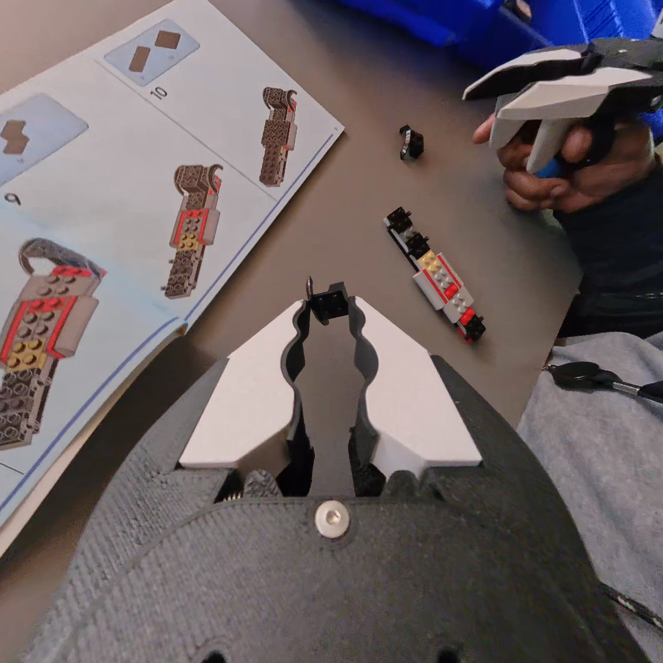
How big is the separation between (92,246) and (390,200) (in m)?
0.197

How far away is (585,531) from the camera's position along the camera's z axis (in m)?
0.182

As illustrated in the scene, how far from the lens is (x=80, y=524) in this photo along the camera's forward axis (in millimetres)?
113

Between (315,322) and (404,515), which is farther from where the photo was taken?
(315,322)

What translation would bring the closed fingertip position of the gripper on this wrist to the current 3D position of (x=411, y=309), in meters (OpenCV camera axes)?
(0.060, -0.001, 0.059)

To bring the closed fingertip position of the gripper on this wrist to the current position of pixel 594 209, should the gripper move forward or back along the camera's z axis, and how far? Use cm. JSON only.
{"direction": "forward", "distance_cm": 12.3}

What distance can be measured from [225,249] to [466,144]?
0.913 ft

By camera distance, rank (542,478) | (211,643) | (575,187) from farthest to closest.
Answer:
(575,187)
(542,478)
(211,643)

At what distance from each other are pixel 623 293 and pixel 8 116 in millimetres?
499

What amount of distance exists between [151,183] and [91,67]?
0.069 metres

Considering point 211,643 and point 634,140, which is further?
point 634,140

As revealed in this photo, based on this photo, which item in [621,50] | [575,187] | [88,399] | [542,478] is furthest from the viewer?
[575,187]

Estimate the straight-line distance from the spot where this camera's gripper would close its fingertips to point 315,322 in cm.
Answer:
2.8

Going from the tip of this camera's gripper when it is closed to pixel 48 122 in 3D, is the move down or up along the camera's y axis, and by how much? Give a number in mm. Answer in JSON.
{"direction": "up", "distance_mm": 85}

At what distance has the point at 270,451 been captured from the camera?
67 mm

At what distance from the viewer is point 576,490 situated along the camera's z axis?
0.640 feet

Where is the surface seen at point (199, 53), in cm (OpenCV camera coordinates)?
(-8.5, -17.8, 17.7)

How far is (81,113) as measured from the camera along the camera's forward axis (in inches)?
5.59

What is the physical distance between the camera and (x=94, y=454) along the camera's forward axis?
0.119m

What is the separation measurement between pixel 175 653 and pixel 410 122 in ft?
1.096

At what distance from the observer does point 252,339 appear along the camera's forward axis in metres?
0.103

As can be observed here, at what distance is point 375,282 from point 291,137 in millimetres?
117

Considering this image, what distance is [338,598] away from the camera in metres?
0.042

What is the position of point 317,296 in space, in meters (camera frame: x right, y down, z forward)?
(-0.008, -0.019, 0.148)

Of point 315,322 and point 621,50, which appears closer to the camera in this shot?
point 315,322

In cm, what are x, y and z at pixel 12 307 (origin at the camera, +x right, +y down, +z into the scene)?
(-10.4, -0.8, 9.1)

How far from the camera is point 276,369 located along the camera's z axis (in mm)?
89
